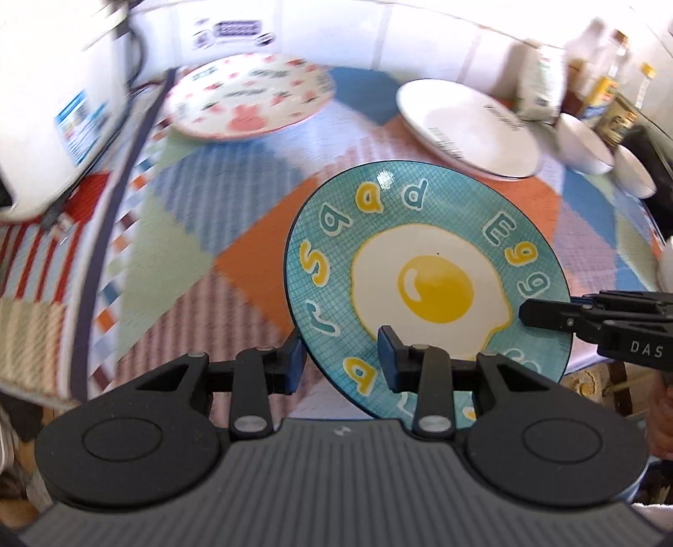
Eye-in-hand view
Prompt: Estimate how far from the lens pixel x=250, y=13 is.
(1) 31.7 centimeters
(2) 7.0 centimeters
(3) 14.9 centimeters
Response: 1

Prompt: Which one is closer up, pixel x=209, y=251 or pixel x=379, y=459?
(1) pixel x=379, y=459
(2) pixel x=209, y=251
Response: 1

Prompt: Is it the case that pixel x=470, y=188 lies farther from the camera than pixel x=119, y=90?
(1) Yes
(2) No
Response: 2

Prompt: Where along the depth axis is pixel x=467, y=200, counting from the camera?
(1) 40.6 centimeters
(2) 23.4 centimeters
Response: 2

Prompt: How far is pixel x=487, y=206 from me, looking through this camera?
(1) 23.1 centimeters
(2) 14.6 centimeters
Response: 1

